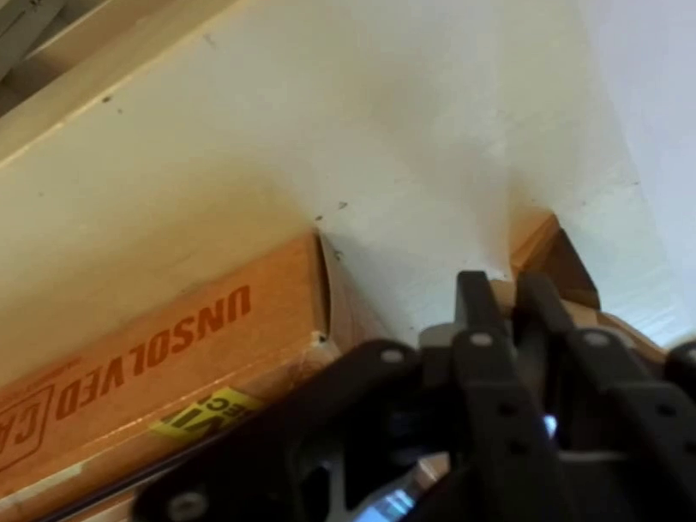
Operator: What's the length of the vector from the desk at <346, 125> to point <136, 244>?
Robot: approx 8.1 centimetres
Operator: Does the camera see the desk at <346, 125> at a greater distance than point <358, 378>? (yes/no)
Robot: yes
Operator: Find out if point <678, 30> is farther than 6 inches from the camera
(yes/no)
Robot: yes
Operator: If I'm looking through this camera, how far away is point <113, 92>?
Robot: Approximately 18.3 centimetres.
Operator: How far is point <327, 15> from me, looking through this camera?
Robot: It's about 17.6 centimetres away.
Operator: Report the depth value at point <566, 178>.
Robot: 22.0 centimetres from the camera.
